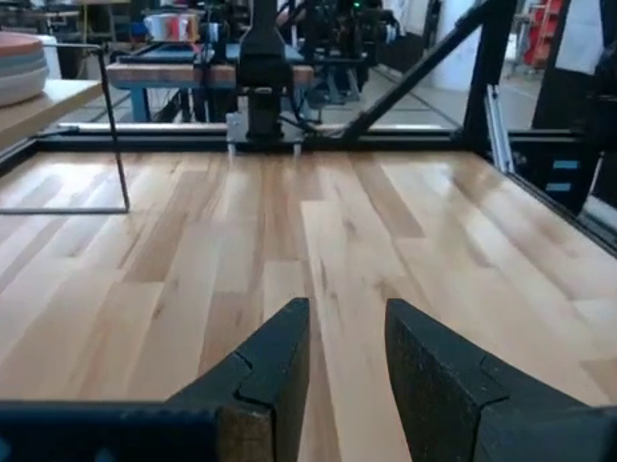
### Work out how far left or right the white plate at (0, 92) is from the claw. Answer in cm.
Left 23.9 cm.

### Do the fingers need to come up or go down in the wrist cam's view to aim at the white plate at (0, 92)?
Up.

### Given the gripper's current pointing direction, how far ahead of the fingertips is the white plate at (0, 92)? Answer in cm.
About 23.2 cm.

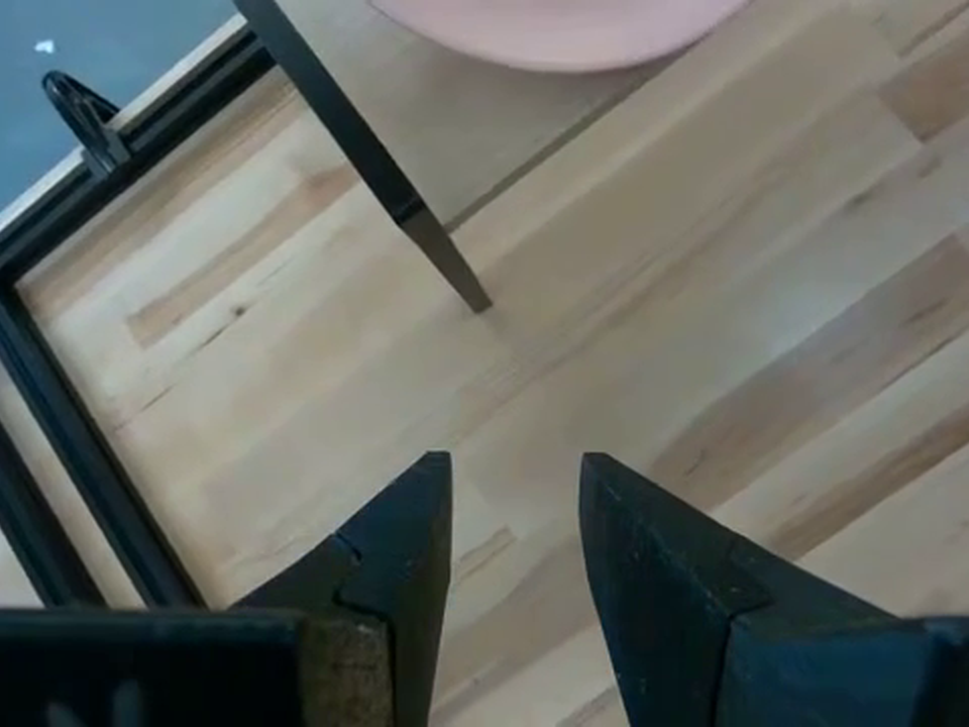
### Work out how far left or right the pink plate at (606, 47) is from the claw. Answer in cm.
Right 3.5 cm.

### Do the fingers need to come up or go down in the wrist cam's view to aim at the pink plate at (606, 47)?
Up.

### Given the gripper's current pointing direction, how far ahead of the fingertips is the pink plate at (606, 47)? Answer in cm.
About 13.6 cm.

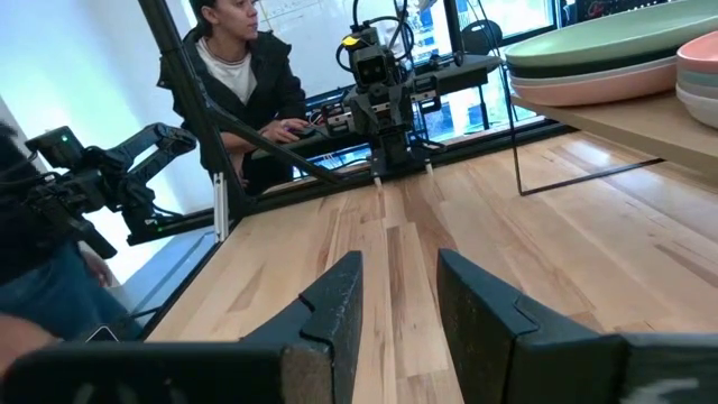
### Work out how far left or right the peach plate at (642, 83) is from the claw. Answer in cm.
Right 20.7 cm.

### Do the fingers need to come up or go down in the wrist cam's view to aim at the peach plate at (642, 83)?
Up.

### Given the gripper's current pointing direction, how far ahead of the fingertips is the peach plate at (642, 83)? Answer in cm.
About 20.5 cm.

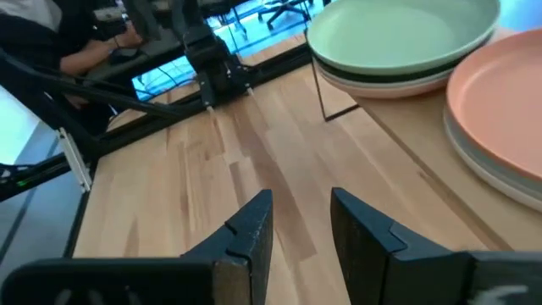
### Work out how far left or right the green plate at (377, 37) is from the claw. Answer in cm.
Right 11.4 cm.

### Do the fingers need to come up or go down in the wrist cam's view to aim at the peach plate at (494, 93)?
Up.

### Given the gripper's current pointing direction, how far ahead of the fingertips is the green plate at (377, 37)? Answer in cm.
About 27.2 cm.

